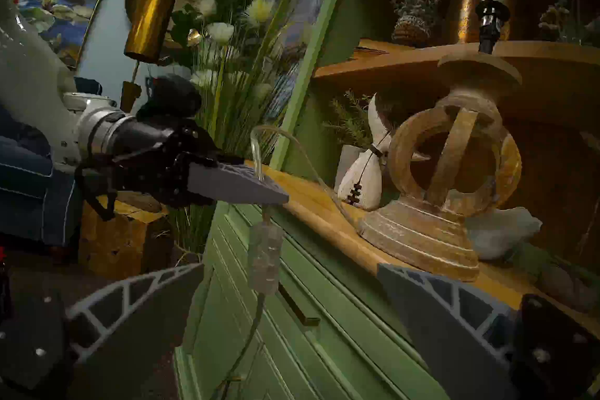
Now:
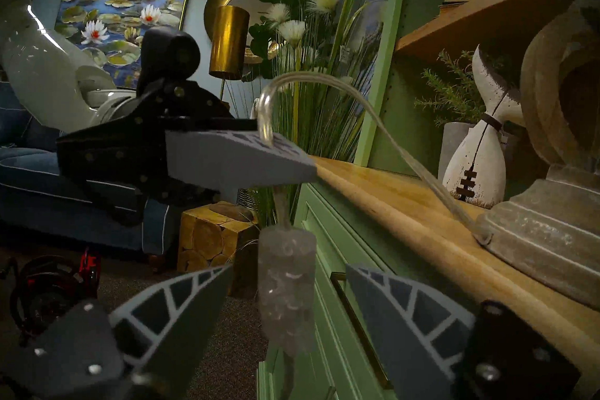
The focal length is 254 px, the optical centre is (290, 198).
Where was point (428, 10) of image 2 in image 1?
[344, 46]
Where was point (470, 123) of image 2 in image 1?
[361, 148]
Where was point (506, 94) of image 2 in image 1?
[388, 134]
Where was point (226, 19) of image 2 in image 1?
[151, 2]
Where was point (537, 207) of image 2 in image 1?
[388, 216]
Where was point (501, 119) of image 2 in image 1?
[382, 150]
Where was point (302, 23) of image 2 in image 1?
[231, 27]
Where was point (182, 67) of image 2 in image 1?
[188, 111]
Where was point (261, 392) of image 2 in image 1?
[181, 374]
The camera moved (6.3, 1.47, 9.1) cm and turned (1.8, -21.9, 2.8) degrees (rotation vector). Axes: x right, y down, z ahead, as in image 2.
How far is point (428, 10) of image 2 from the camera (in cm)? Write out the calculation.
In image 1: (344, 46)
Lens distortion: too large to triangulate
Depth ≈ 54.7 cm
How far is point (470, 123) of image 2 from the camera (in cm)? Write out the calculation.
In image 1: (361, 148)
Lens distortion: too large to triangulate
Depth ≈ 41.5 cm
